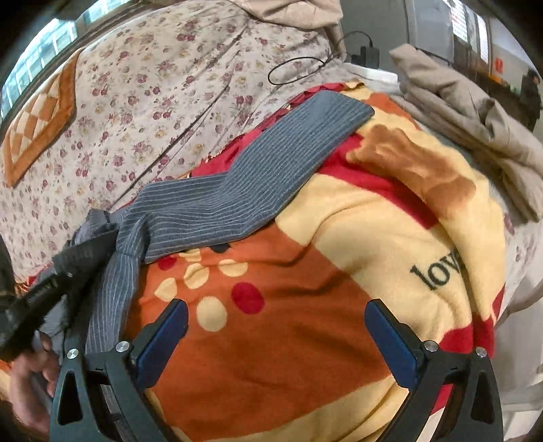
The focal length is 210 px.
The point at 294,142: how much farther than the point at 337,284? I need it in cm. A rough figure will do. Answer in JSON.
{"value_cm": 8}
The point at 155,85: how much farther than the point at 308,417? I need it in cm. A rough figure will do. Answer in JSON.
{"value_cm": 23}
The point at 193,69: how much farther than the point at 371,342? I need it in cm. A rough figure will do. Answer in JSON.
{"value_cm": 23}
